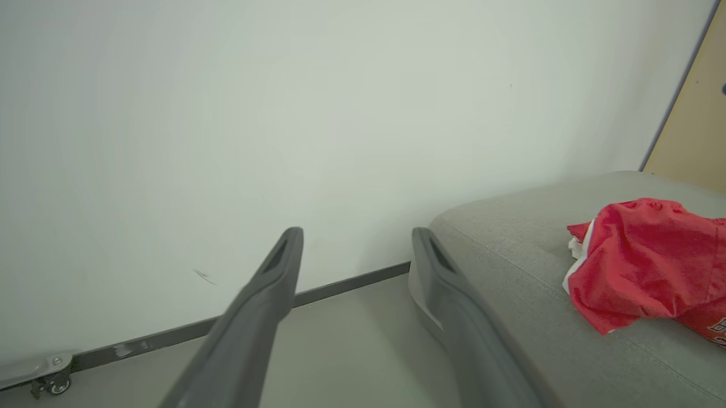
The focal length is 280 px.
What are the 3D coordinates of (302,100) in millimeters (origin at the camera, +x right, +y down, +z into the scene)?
(-135, -257, 595)

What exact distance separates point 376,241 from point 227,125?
51.8 cm

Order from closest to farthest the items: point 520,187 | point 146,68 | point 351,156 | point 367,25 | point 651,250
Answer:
point 651,250
point 146,68
point 367,25
point 351,156
point 520,187

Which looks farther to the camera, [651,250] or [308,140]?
[308,140]

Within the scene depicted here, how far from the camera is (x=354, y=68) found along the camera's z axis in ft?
2.007

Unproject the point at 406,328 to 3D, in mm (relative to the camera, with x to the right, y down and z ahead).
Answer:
(121, 318, 791)

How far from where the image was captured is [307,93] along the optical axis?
59.4 cm

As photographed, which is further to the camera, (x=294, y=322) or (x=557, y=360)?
(x=294, y=322)

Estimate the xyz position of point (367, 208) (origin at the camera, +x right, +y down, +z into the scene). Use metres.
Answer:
(0.010, -0.028, 0.796)

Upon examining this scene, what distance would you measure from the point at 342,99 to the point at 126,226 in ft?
1.746

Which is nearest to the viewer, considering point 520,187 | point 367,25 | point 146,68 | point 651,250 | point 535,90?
point 651,250

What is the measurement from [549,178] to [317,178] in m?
0.989

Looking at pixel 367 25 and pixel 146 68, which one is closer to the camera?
pixel 146 68

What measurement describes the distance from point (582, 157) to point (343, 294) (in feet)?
3.875

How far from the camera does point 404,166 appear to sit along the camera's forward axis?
0.788 m

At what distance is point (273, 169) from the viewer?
24.89 inches

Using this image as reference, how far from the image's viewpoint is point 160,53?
46.1cm

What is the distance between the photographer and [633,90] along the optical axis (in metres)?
1.135

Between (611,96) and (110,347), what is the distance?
6.117 ft

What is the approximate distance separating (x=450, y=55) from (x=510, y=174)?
51.9 centimetres

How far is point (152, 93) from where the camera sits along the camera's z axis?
1.573 ft

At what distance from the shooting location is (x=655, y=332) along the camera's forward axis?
1.122ft

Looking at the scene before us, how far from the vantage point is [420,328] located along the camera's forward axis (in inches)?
31.22
